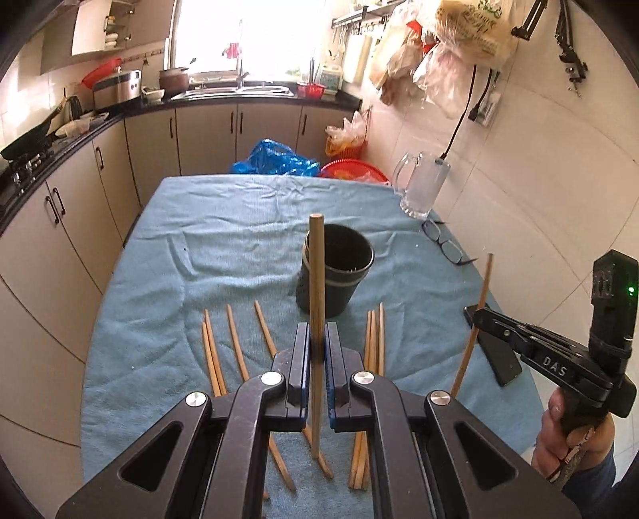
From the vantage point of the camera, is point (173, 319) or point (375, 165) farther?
point (375, 165)

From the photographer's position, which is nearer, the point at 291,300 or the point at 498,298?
the point at 291,300

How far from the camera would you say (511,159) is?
1.457 ft

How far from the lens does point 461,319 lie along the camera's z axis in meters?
0.367

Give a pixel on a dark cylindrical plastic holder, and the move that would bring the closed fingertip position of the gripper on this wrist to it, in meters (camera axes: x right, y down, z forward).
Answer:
(333, 276), offset (0.017, -0.024, 0.131)

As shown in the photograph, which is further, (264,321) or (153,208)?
(153,208)

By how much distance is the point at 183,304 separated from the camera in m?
0.294

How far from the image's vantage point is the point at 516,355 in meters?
0.322

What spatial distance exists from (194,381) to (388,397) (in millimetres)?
247

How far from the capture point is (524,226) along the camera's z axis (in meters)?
0.439

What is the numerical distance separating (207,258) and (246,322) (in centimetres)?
13.0

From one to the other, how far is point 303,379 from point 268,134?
1.470 meters

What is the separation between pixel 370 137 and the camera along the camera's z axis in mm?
1162

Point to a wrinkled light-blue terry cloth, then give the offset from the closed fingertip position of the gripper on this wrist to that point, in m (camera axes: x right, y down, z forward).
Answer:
(223,240), offset (-0.158, -0.079, 0.261)

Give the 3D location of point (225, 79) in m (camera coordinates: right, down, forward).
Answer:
(-0.688, -1.398, 1.352)

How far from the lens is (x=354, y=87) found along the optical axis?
1.273 m

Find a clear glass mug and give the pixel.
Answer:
(423,186)

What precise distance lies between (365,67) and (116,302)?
1599mm

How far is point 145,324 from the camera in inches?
10.21

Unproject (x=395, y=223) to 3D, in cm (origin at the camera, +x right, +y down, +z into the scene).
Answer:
(17.4, -9.5, 52.1)
